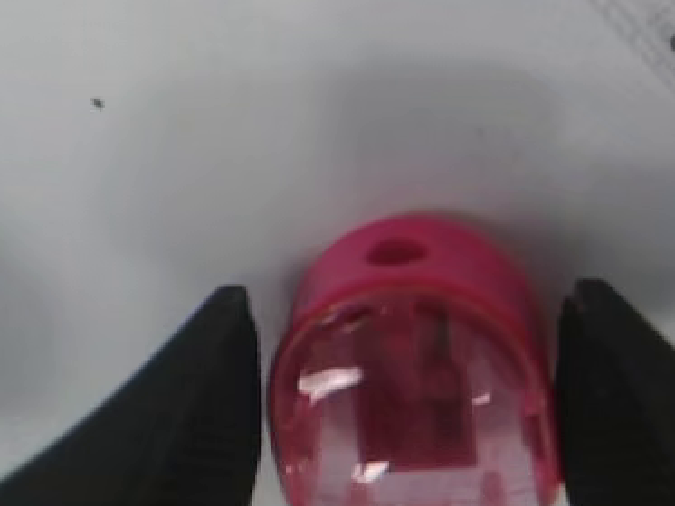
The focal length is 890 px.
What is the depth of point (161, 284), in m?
0.126
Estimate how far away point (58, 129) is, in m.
0.119
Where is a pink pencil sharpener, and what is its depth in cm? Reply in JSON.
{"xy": [413, 385], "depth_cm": 11.1}
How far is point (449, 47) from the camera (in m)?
0.113
